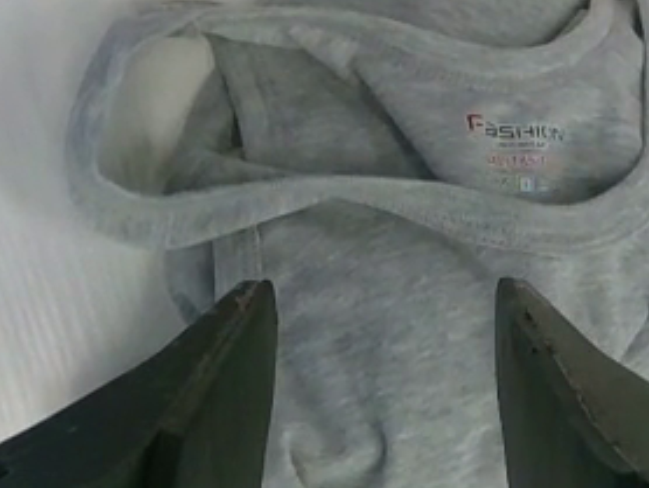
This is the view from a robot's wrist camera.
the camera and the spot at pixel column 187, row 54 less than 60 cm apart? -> Yep.
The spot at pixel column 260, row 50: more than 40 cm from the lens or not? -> Nope.
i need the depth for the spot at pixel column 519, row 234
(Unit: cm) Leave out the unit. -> 25.6
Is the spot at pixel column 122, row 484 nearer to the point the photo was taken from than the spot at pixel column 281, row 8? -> Yep.
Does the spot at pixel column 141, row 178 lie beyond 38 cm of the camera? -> Nope.
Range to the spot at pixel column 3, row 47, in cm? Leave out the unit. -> 26.9
